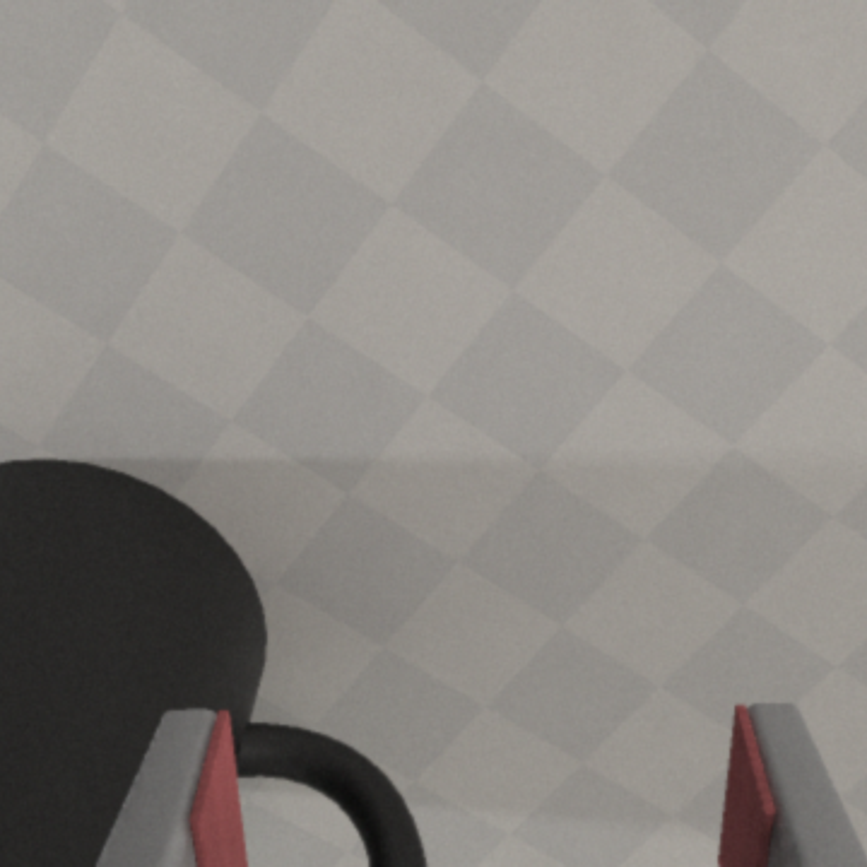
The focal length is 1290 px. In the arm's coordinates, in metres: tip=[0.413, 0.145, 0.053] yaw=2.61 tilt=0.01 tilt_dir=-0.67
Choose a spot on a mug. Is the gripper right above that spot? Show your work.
Mug: at (22, 682)
Spot straight below the gripper: (489, 353)
Gap right in the image: about -0.068 m
Gap up in the image: about -0.025 m
Image right, in the arm's axes = (cos(yaw), sin(yaw)) = (cos(2.61), sin(2.61)) = (-0.862, 0.507)
Image up, in the arm's axes = (-sin(yaw), cos(yaw)) = (-0.507, -0.862)
Move = gap right * image right + gap up * image up = -0.068 * (-0.862, 0.507) + (-0.025) * (-0.507, -0.862) = (0.071, -0.013) m
Goal = tip + move = (0.413, 0.145) + (0.071, -0.013) = (0.484, 0.132) m
Length of the move = sqrt(0.071^2 + (-0.013)^2) = 0.072 m
Lined up (within 0.02 m)? 0.072 >= 0.02, so no
